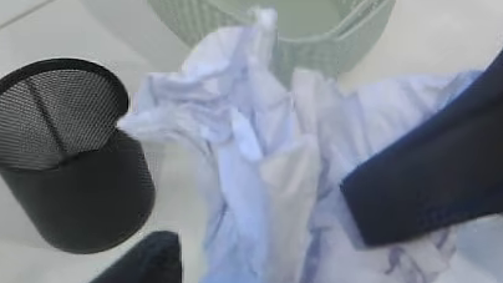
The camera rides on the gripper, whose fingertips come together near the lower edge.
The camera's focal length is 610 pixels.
What forward advance puts the fingertips level with the pen holder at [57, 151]?
=> 0.283 metres
The pen holder is to the right of the end effector, true? Answer yes or no.
=> no
